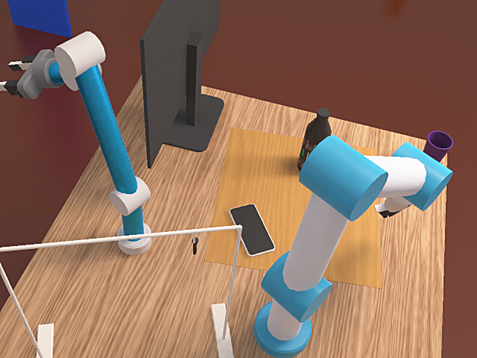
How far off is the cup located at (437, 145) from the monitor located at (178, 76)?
around 2.4 feet
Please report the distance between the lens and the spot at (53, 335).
around 3.8 feet
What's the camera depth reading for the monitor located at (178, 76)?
around 4.4 feet
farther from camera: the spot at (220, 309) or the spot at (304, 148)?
the spot at (304, 148)
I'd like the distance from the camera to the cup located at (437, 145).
around 5.0 feet
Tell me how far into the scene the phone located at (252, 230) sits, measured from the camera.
around 4.4 feet
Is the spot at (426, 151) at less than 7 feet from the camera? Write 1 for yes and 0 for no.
1
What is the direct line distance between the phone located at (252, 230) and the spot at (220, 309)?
around 0.7 feet
